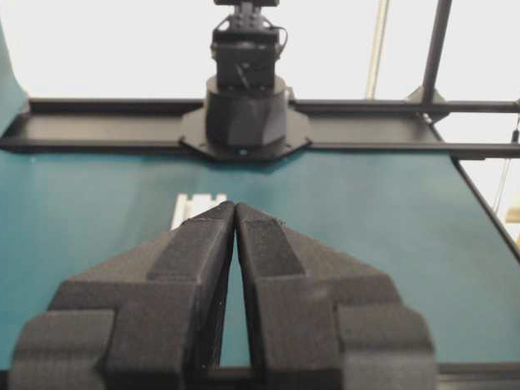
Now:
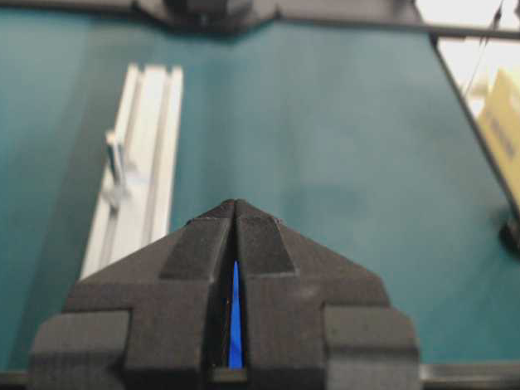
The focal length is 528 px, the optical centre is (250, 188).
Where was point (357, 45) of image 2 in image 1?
[384, 167]
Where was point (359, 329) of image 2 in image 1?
on the gripper
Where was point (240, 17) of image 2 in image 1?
[275, 147]
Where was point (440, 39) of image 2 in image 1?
[461, 160]
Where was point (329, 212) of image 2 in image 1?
hidden
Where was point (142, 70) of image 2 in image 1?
[189, 197]
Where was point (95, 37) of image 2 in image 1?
[147, 173]
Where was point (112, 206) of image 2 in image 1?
hidden
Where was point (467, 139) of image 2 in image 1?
[499, 244]
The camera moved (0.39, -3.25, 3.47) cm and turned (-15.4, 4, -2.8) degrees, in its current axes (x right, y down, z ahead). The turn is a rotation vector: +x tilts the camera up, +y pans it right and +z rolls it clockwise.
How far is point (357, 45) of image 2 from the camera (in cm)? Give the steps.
Match in image 1: (384, 167)
Lens distortion: small
Without the rotation = (384, 167) rotated by (15.4, -4, 2.8) degrees = (355, 27)
Parallax in y = 27 - 45 = -18 px
Pixels from centre = 27 - 188 = -161 px
Depth = (focal length * move down - pixels from centre * move ahead) / parallax = (528 * (-3.25) - (-161) * 3.47) / (-18) = (-1716 - (-558.67)) / (-18) = -1157.33 / (-18) = 64.3 cm
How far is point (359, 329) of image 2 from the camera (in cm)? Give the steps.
Match in image 1: it moves with the camera, so can't triangulate
Estimated depth ~ 8.2 cm
